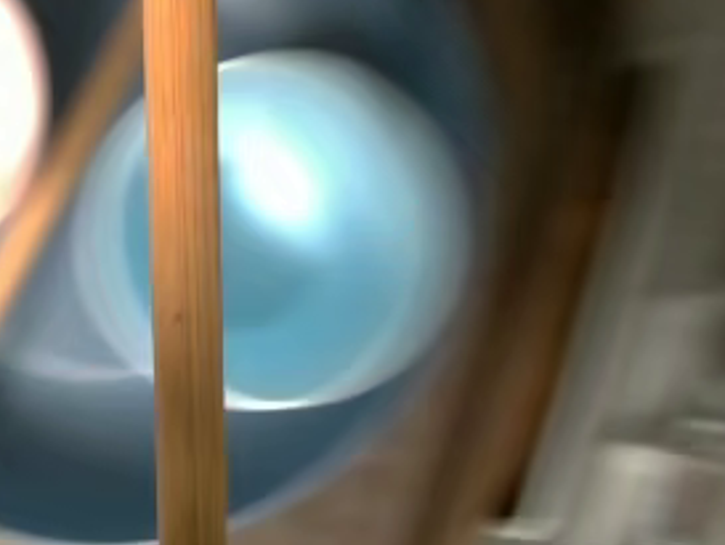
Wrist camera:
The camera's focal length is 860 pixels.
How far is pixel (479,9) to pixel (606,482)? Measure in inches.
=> Around 6.0 in, point to point.
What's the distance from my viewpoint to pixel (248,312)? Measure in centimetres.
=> Estimated at 26.0 cm.
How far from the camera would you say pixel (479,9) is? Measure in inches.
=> Roughly 11.7 in from the viewpoint.
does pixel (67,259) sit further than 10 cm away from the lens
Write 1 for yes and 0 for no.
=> 1
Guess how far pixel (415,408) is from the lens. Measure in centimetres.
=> 28.7 cm from the camera.
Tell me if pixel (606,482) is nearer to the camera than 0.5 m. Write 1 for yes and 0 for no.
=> 1
